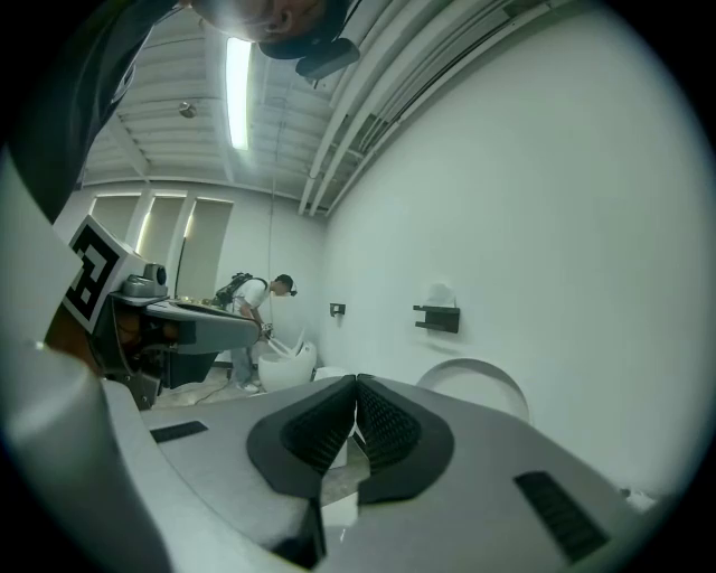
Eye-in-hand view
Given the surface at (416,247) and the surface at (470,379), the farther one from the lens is the surface at (416,247).
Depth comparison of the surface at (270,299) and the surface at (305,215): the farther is the surface at (305,215).
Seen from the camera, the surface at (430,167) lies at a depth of 0.81 m.
